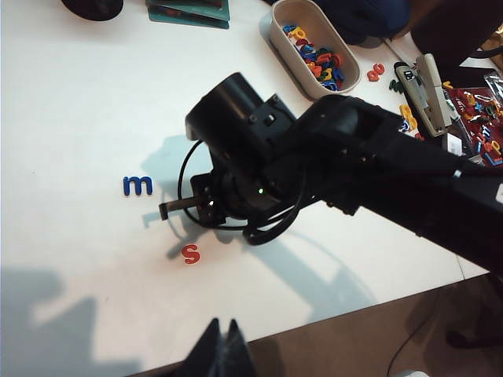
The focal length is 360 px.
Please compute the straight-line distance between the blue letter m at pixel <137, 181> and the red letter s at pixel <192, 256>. Approximately 11.6 centimeters
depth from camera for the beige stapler Approximately 72.3 centimeters
